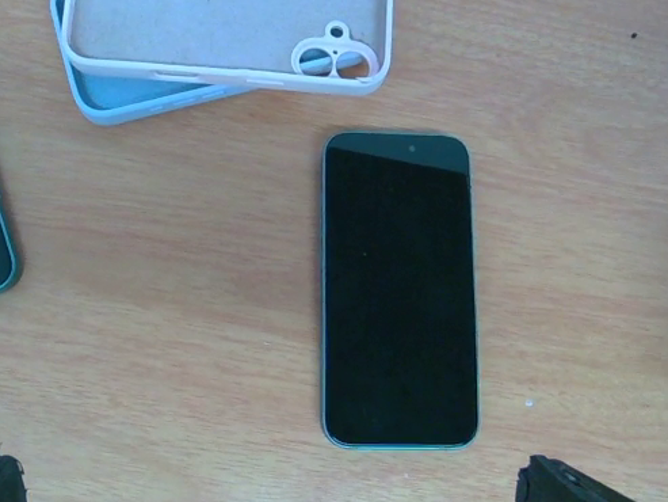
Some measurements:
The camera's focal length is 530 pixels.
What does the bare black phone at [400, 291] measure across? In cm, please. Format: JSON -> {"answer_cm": 7.2}
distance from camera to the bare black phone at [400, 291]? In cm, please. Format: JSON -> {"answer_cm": 24.5}
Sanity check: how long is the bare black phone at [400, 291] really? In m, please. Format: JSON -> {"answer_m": 0.148}
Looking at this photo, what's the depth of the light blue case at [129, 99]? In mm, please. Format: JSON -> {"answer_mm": 251}
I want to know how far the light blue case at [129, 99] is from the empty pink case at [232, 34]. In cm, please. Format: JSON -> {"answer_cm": 5.8}
